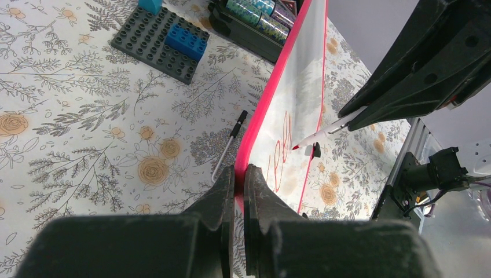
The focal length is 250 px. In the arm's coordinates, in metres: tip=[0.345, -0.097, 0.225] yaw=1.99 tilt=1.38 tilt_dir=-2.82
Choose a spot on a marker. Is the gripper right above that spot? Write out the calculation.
Marker: at (333, 127)
Where the gripper would land: (165, 225)
Offset right in the image ≈ 0.108 m
Offset up in the image ≈ 0.072 m
Image right, in the arm's axes = (cos(yaw), sin(yaw)) = (cos(1.99), sin(1.99)) = (-0.407, 0.913)
Image up, in the arm's axes = (-sin(yaw), cos(yaw)) = (-0.913, -0.407)
Move = offset right × image right + offset up × image up = 0.108 × (-0.407, 0.913) + 0.072 × (-0.913, -0.407) = (-0.110, 0.069) m
Goal = tip + move = (0.345, -0.097) + (-0.110, 0.069) = (0.235, -0.028) m
Distance to move = √((-0.110)² + 0.069²) = 0.130 m
Lined up (within 0.02 m)? 0.130 ≥ 0.02, so no
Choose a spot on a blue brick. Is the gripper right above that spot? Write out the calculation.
Blue brick: at (181, 40)
Where the gripper would land: (165, 225)
Offset right in the image ≈ -0.027 m (as if seen from straight overhead; perspective puts the point's pixel right of the landing spot)
Offset up in the image ≈ 0.281 m
Image right, in the arm's axes = (cos(yaw), sin(yaw)) = (cos(1.99), sin(1.99)) = (-0.407, 0.913)
Image up, in the arm's axes = (-sin(yaw), cos(yaw)) = (-0.913, -0.407)
Move = offset right × image right + offset up × image up = -0.027 × (-0.407, 0.913) + 0.281 × (-0.913, -0.407) = (-0.246, -0.139) m
Goal = tip + move = (0.345, -0.097) + (-0.246, -0.139) = (0.099, -0.236) m
Distance to move = √((-0.246)² + (-0.139)²) = 0.283 m
Lined up (within 0.02 m)? 0.283 ≥ 0.02, so no
